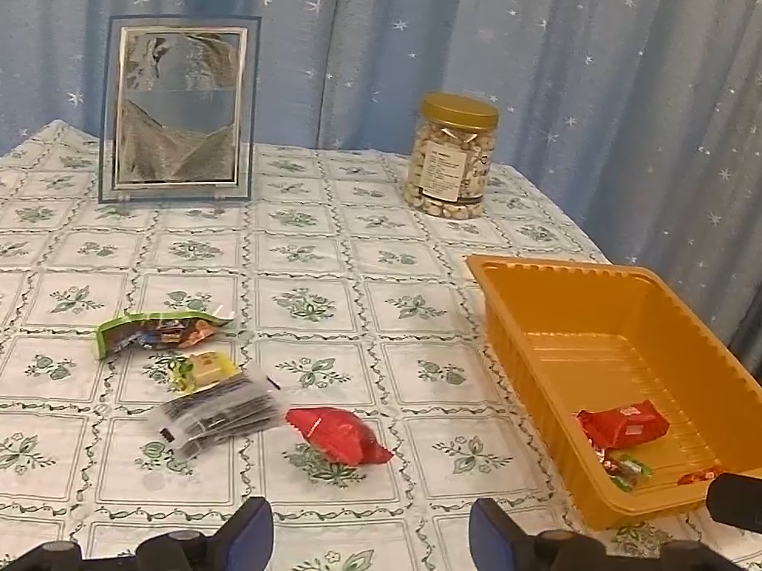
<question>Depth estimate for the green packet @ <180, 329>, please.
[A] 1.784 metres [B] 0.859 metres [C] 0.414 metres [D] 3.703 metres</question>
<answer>[C]</answer>
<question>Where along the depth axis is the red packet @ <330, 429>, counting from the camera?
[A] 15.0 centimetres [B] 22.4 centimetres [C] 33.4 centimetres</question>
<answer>[C]</answer>
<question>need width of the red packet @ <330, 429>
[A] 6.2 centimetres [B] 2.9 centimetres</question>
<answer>[B]</answer>
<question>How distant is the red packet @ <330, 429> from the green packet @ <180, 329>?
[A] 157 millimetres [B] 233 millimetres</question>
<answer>[A]</answer>
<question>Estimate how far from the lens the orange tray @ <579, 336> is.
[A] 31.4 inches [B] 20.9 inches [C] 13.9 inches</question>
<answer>[B]</answer>
